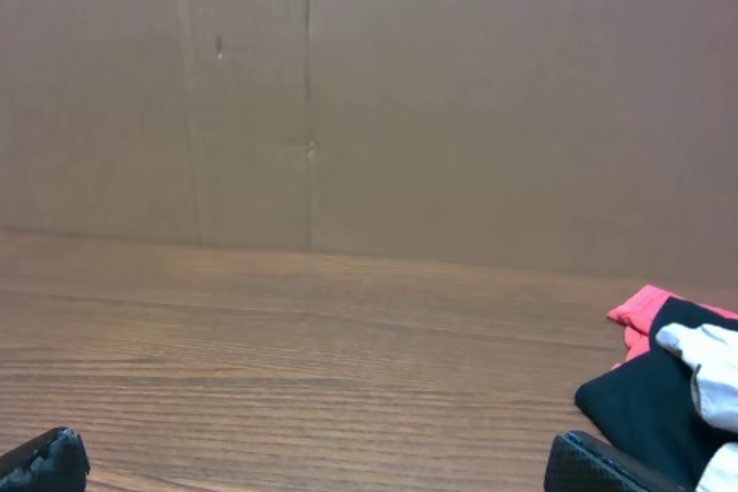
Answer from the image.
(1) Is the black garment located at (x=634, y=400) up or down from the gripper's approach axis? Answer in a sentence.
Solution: In the gripper's own frame, the vertical direction toward the black garment located at (x=634, y=400) is down.
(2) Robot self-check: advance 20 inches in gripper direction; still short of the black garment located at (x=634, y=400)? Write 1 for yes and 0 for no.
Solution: 0
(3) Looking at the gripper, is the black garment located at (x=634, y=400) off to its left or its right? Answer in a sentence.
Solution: Horizontally, the black garment located at (x=634, y=400) is offset from the gripper to the right.
